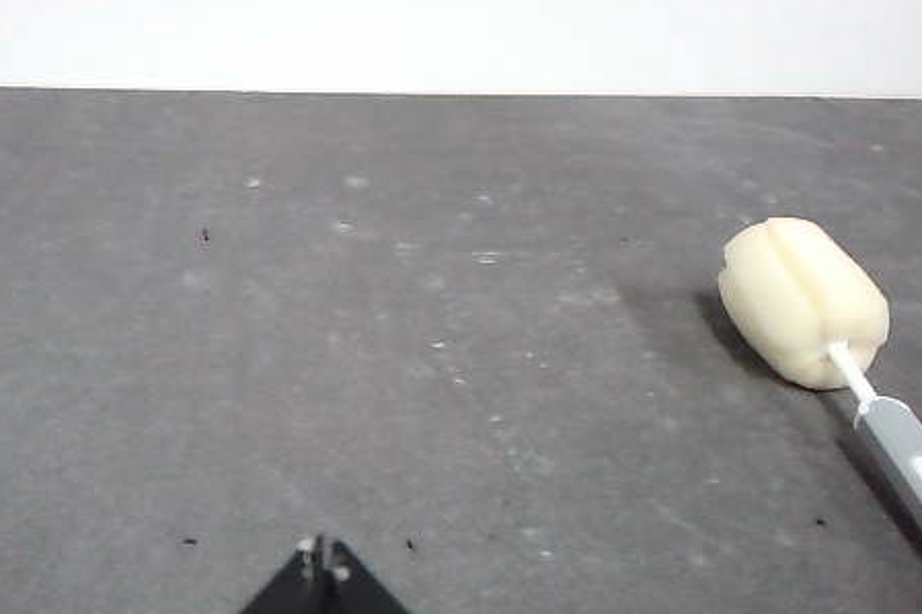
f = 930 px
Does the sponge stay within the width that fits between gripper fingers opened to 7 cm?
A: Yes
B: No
A: Yes

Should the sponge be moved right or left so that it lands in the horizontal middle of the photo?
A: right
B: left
B: left

